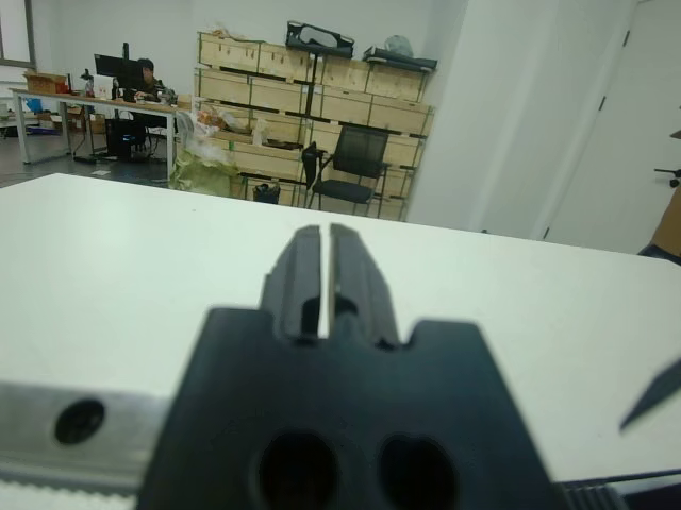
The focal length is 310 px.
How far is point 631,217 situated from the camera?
2.07m

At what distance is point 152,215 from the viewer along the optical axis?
1.588 ft

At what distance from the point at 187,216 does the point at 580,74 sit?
321.3cm

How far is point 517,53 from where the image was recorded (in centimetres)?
234.0

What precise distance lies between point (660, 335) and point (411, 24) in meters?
3.42

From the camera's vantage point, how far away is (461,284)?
425mm

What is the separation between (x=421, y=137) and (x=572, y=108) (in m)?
1.18

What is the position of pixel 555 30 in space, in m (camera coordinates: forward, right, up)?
(2.267, 1.736, 1.680)

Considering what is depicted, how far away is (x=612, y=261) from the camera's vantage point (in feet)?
1.94

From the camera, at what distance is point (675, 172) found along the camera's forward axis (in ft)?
5.92

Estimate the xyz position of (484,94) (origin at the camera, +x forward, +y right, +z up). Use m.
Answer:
(2.457, 1.279, 1.277)

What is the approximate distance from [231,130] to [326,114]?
82.1cm

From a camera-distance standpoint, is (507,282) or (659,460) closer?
(659,460)

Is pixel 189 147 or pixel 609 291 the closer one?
pixel 609 291

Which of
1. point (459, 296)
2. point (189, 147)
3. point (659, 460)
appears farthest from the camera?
point (189, 147)

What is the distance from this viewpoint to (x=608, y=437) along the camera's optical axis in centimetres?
23.0

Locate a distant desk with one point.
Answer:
(128, 105)

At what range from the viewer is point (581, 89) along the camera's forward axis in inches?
95.69
